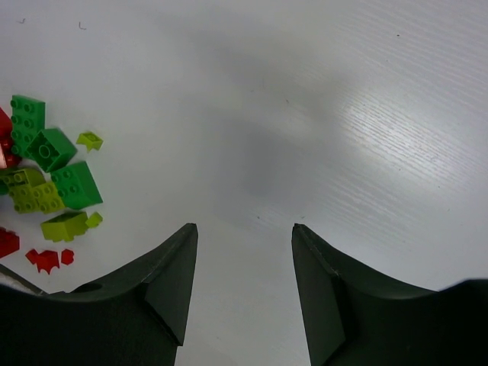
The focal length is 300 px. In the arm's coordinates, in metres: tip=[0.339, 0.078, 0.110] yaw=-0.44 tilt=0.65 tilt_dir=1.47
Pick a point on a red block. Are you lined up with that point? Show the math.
Red block: at (46, 259)
Where the gripper would land if it went straight down: (280, 177)
Error right in the picture: about -0.271 m
Error up in the picture: about -0.109 m
Picture right, in the arm's axes = (cos(yaw), sin(yaw)) = (cos(-0.44), sin(-0.44)) = (0.905, -0.426)
Picture up, in the arm's axes = (-sin(yaw), cos(yaw)) = (0.426, 0.905)
Move = error right * picture right + error up * picture up = -0.271 * (0.905, -0.426) + (-0.109) * (0.426, 0.905) = (-0.292, 0.017) m
Goal = tip + move = (0.339, 0.078) + (-0.292, 0.017) = (0.047, 0.095) m
Distance to move = sqrt((-0.292)^2 + 0.017^2) = 0.292 m
Lined up (within 0.02 m)? 0.292 >= 0.02, so no
